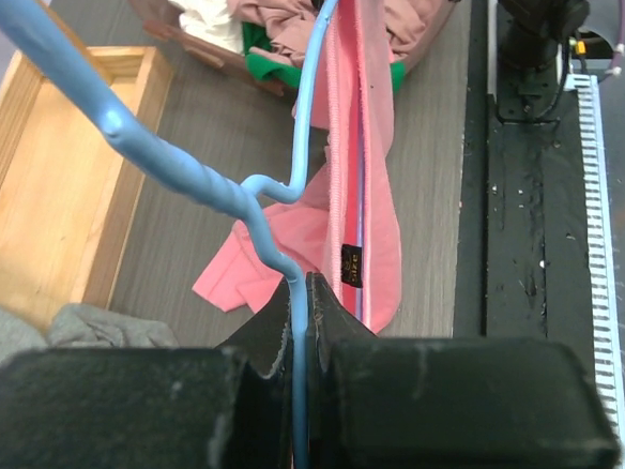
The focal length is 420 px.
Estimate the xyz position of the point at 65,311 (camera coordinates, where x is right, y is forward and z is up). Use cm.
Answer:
(-27.2, 46.3, -8.4)

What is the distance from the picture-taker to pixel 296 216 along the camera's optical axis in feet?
1.560

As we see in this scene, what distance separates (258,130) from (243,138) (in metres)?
0.023

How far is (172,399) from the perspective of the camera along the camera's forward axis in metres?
0.031

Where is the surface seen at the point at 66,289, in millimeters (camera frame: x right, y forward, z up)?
(-312, 532, -70)

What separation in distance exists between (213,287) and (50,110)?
1.314 feet

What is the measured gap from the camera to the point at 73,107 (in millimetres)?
630

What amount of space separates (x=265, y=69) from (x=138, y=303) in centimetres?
31.7

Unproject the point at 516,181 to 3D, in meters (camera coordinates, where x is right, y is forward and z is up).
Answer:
(0.239, 0.487, 0.062)

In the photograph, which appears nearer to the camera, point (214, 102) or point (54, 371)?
point (54, 371)

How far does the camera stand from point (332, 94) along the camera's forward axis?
6.50 inches

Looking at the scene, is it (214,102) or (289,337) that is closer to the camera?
(289,337)

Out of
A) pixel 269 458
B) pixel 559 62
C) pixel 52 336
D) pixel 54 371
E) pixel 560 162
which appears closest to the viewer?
pixel 54 371

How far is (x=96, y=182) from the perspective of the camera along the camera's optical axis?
0.578 m

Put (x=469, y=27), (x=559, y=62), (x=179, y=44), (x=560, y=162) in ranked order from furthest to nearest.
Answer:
1. (x=179, y=44)
2. (x=469, y=27)
3. (x=559, y=62)
4. (x=560, y=162)

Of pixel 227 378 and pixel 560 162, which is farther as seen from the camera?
pixel 560 162

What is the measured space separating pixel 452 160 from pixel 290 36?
0.240 m

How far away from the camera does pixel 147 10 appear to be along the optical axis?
54.6 cm

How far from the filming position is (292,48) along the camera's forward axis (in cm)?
47.0

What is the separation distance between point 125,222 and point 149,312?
123 mm

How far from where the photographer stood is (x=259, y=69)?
0.420 metres

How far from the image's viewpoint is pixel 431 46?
0.569 metres

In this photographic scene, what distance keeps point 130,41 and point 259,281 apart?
1.532 feet
